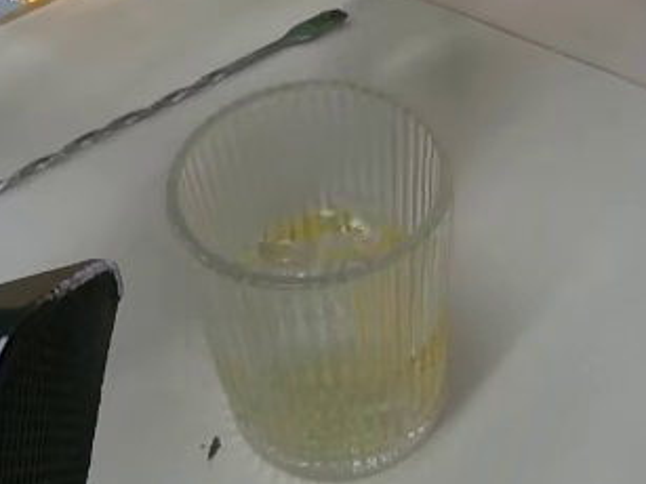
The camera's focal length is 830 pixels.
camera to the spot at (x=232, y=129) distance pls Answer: 0.209m
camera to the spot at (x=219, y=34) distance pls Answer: 0.390m
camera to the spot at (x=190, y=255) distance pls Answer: 0.186m
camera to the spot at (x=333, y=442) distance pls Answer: 0.225m
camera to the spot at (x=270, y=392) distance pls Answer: 0.212m
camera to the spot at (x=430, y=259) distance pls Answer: 0.180m
